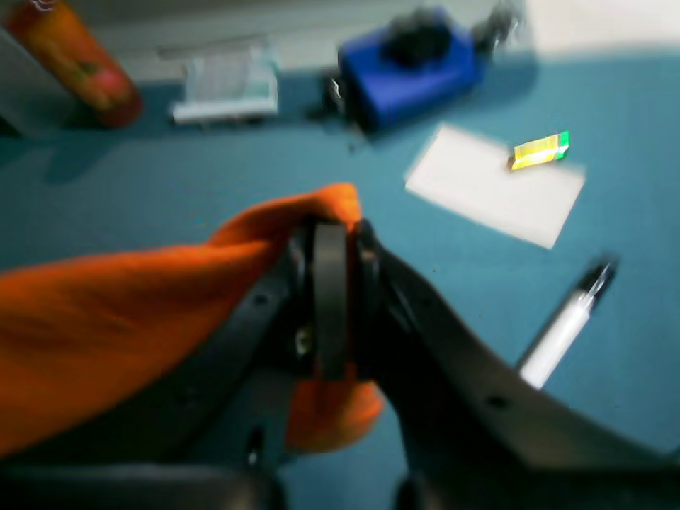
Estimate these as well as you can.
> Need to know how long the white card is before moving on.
I'd put the white card at 0.139 m.
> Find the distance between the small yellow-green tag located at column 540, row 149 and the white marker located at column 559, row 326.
Roughly 0.163 m.
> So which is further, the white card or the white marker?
The farther one is the white card.
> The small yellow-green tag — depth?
The camera is 0.349 m from the small yellow-green tag.
